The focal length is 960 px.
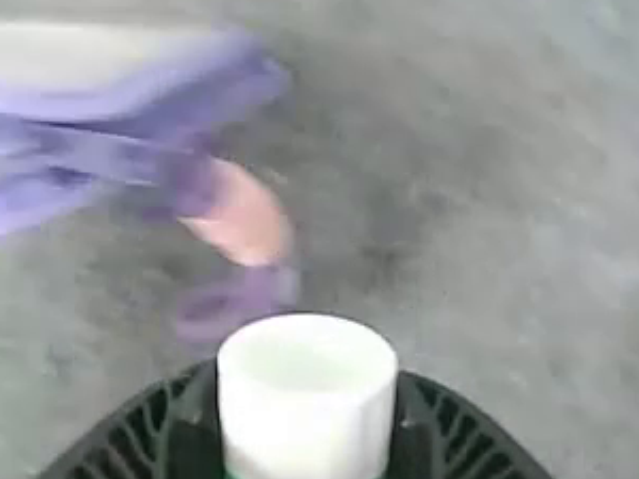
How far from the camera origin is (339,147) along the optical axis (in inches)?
13.59

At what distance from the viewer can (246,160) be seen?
0.35 metres

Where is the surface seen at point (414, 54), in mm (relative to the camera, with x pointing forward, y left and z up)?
(349, -35, 68)

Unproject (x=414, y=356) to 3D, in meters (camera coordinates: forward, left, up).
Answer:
(0.321, -0.032, -0.039)

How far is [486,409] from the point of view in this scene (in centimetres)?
31.3

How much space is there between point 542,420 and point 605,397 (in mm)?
22

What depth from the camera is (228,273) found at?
0.34 meters

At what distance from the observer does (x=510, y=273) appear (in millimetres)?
323

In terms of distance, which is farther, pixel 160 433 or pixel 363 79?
pixel 363 79

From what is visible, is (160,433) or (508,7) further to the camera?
(508,7)

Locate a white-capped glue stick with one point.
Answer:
(305, 380)

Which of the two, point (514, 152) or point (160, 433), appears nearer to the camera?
point (160, 433)

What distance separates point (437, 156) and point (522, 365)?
7.9 centimetres

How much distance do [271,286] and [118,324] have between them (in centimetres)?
5.6

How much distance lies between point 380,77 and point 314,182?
46 millimetres

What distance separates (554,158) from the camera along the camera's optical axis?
330 mm

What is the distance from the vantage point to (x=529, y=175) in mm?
330

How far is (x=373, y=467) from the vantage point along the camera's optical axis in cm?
11.8
